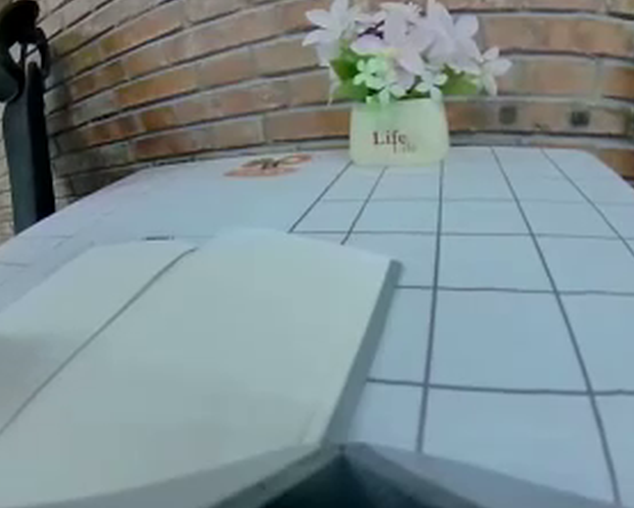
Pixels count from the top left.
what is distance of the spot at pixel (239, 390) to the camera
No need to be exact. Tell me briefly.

Around 5 inches.

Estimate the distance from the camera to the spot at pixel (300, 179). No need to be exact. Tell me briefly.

Close to 16 inches.

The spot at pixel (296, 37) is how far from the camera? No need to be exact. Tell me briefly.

Roughly 20 inches.

